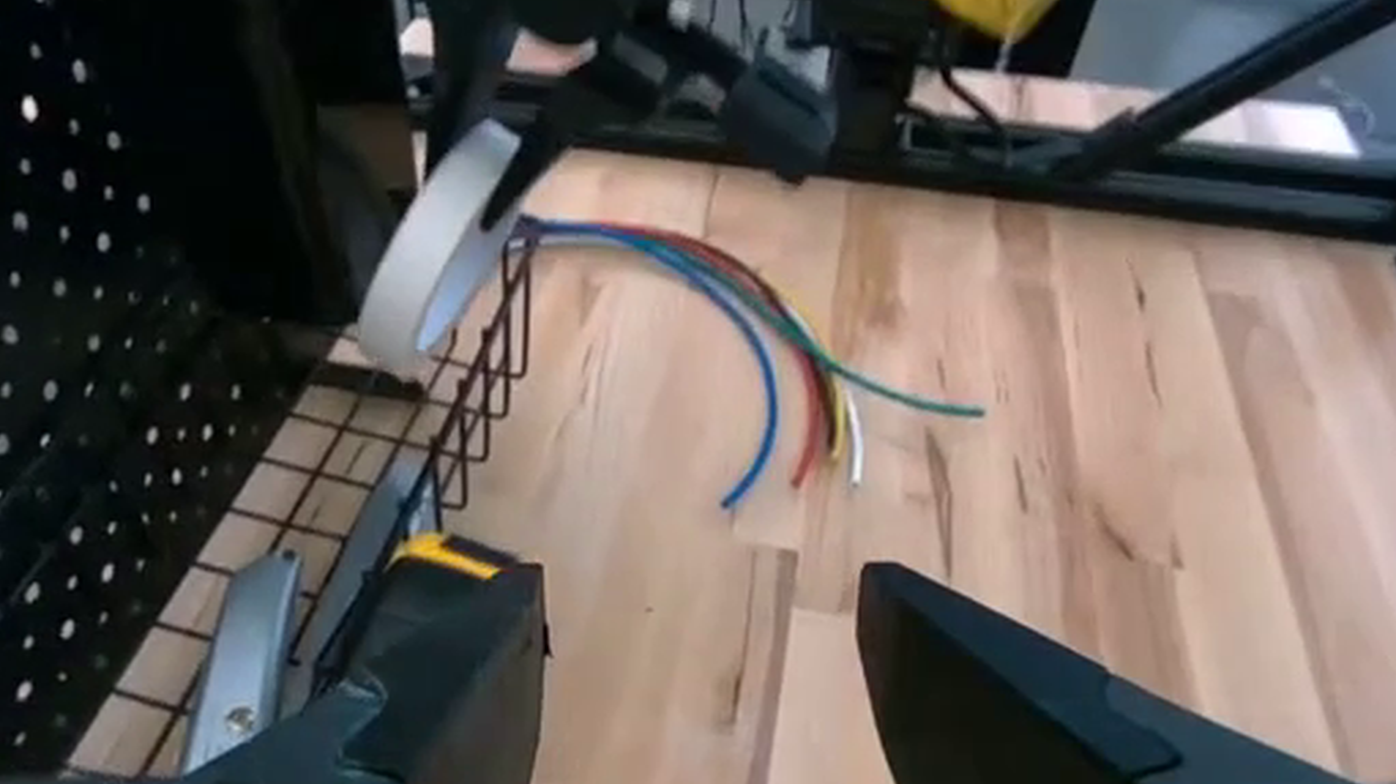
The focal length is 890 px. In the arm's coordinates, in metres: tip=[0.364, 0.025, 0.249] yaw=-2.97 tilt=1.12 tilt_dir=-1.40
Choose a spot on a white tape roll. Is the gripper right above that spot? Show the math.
White tape roll: at (443, 255)
Where the gripper would land: below the image
Error right in the image ~ -0.072 m
Error up in the image ~ 0.188 m
Image right, in the arm's axes = (cos(yaw), sin(yaw)) = (cos(-2.97), sin(-2.97)) = (-0.985, -0.171)
Image up, in the arm's axes = (-sin(yaw), cos(yaw)) = (0.171, -0.985)
Move = error right * image right + error up * image up = -0.072 * (-0.985, -0.171) + 0.188 * (0.171, -0.985) = (0.103, -0.173) m
New position = tip + move = (0.364, 0.025) + (0.103, -0.173) = (0.467, -0.148) m
Length of the move = sqrt(0.103**2 + (-0.173)**2) = 0.201 m
Lined up (within 0.02 m)? 0.201 >= 0.02, so no
